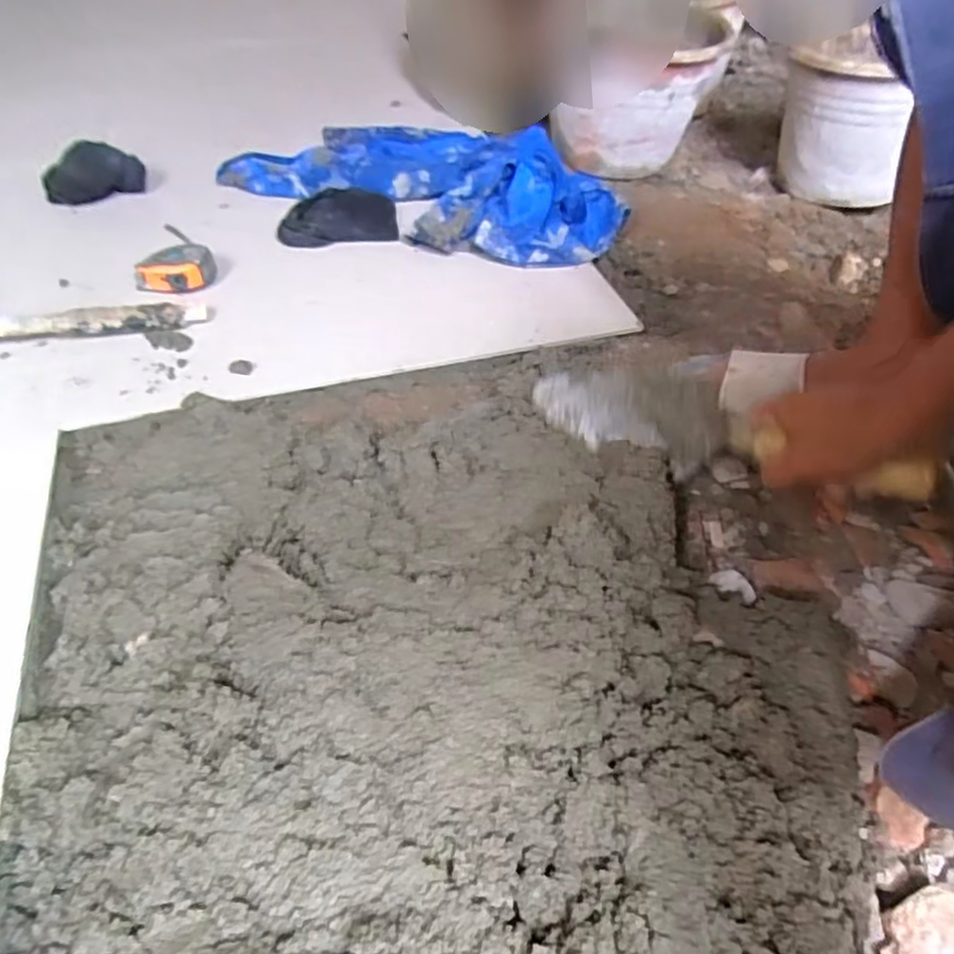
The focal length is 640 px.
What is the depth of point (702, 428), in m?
0.49
